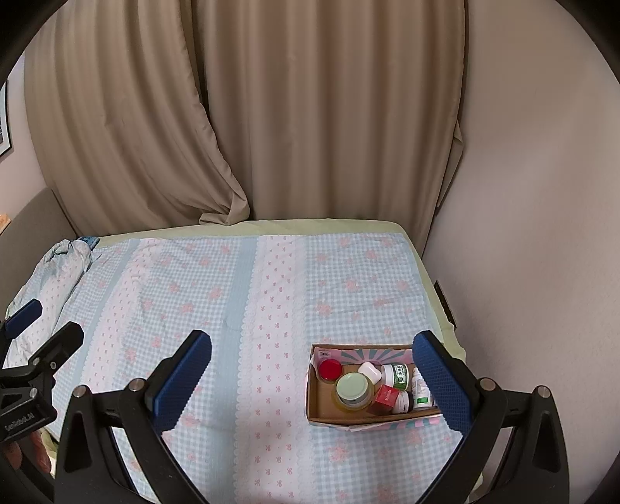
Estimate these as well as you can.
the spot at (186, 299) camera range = 697 mm
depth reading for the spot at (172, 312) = 657 mm
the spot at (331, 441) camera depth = 417 mm
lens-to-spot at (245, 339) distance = 611 mm
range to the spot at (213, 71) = 562 mm
